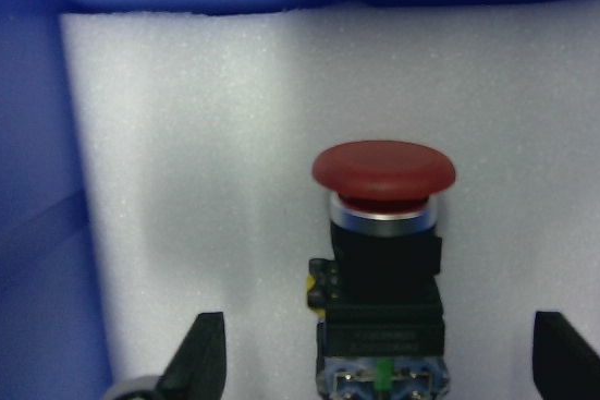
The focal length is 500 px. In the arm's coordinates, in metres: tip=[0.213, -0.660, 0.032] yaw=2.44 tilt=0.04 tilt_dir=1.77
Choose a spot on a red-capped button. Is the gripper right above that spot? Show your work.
Red-capped button: at (391, 173)
Where the gripper would land: (384, 321)
Error right in the picture ~ 0.000 m
Error up in the picture ~ 0.053 m
Picture right, in the arm's axes = (cos(yaw), sin(yaw)) = (cos(2.44), sin(2.44)) = (-0.764, 0.645)
Picture up, in the arm's axes = (-sin(yaw), cos(yaw)) = (-0.645, -0.764)
Move = error right * picture right + error up * picture up = 0.000 * (-0.764, 0.645) + 0.053 * (-0.645, -0.764) = (-0.034, -0.040) m
New position = tip + move = (0.213, -0.660) + (-0.034, -0.040) = (0.179, -0.700) m
Distance to move = sqrt((-0.034)**2 + (-0.040)**2) = 0.052 m
Lined up (within 0.02 m)? 0.052 >= 0.02, so no
